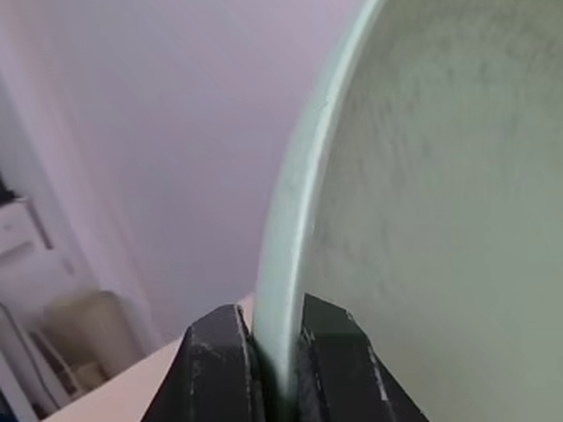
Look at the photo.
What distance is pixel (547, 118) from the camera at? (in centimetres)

16.7 centimetres

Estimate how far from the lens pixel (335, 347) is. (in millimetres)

73 millimetres

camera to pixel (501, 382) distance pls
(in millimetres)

144 millimetres

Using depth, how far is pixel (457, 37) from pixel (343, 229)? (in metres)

0.051 metres

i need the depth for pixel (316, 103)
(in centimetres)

8.7 centimetres

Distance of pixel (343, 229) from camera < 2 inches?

No

